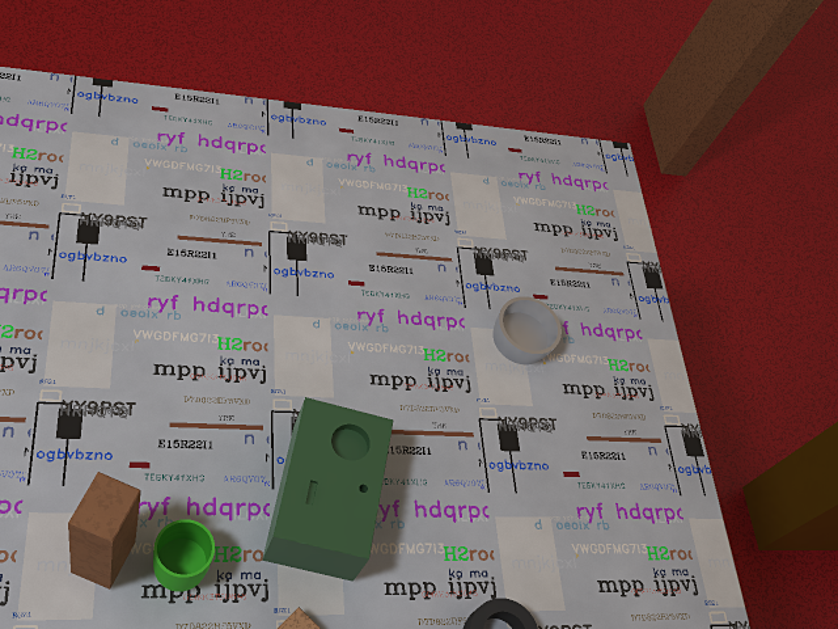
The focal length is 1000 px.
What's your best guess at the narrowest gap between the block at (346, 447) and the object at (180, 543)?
3.6 cm.
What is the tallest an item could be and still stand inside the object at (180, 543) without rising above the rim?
3.0 cm.
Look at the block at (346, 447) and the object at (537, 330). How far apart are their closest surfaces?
14.0 cm.
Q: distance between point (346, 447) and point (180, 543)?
13.0 cm.
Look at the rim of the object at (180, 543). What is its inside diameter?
3.5 cm.
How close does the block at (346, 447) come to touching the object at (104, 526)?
8.6 cm.
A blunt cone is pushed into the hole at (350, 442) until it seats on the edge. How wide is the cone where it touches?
2.8 cm.
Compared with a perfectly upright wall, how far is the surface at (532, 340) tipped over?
90°.
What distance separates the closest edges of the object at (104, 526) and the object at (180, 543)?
1.5 cm.
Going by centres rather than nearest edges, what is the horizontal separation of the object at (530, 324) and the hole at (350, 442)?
20.5 cm.
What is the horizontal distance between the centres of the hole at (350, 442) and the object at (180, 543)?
13.2 cm.
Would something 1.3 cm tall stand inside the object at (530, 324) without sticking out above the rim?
Yes.
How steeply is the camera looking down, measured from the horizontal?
55°.
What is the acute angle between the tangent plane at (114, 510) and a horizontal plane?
0°.
